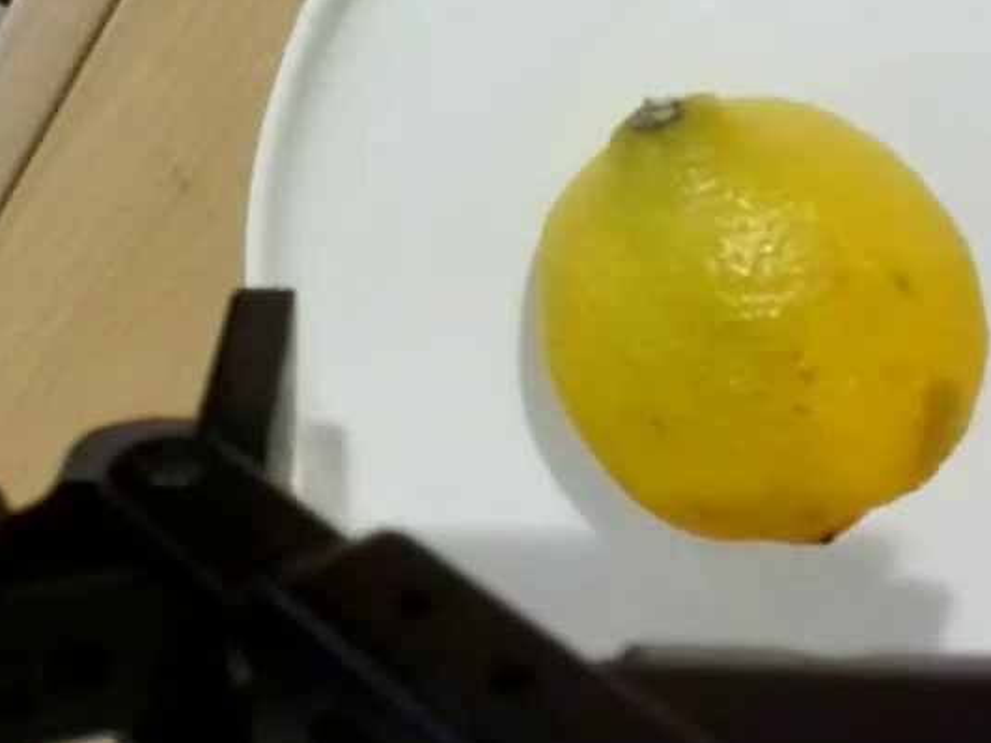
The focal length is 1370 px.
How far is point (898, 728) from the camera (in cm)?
9.0
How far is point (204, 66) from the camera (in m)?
0.249
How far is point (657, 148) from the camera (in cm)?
20.4
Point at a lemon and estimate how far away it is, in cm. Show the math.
Pixel: (758, 277)
Edges: (540, 318), (984, 318)
Size in pixels = 984 - 540 = 444 px
Physical size: about 6.6 cm
Depth = focal length * physical size / size in pixels = 1370 * 6.6 / 444 = 20.4 cm
